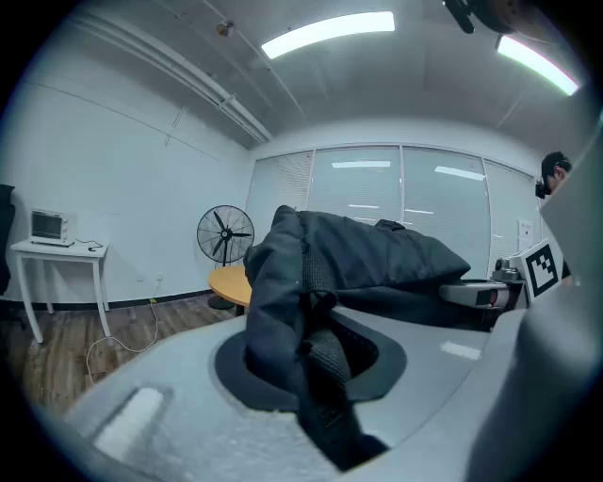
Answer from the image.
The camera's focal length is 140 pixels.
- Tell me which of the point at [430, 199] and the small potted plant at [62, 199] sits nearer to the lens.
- There isn't a small potted plant in this view.
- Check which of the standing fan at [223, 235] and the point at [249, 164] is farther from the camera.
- The point at [249, 164]
